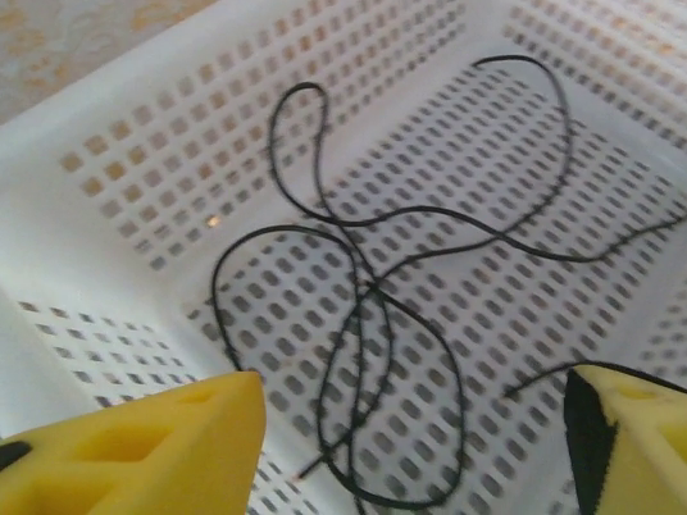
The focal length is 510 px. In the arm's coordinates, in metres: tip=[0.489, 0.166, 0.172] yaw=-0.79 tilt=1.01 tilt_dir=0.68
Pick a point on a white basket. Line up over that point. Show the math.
White basket: at (135, 174)
Where the gripper would land: (361, 463)
Error right in the picture ~ -0.102 m
Error up in the picture ~ 0.101 m
Picture right, in the arm's axes = (cos(yaw), sin(yaw)) = (cos(-0.79), sin(-0.79)) = (0.704, -0.710)
Picture up, in the arm's axes = (-sin(yaw), cos(yaw)) = (0.710, 0.704)
Move = error right * picture right + error up * picture up = -0.102 * (0.704, -0.710) + 0.101 * (0.710, 0.704) = (0.000, 0.144) m
New position = tip + move = (0.489, 0.166) + (0.000, 0.144) = (0.489, 0.310) m
Length of the move = sqrt(0.000**2 + 0.144**2) = 0.144 m
Lined up to begin with (within 0.02 m)? 0.144 >= 0.02, so no
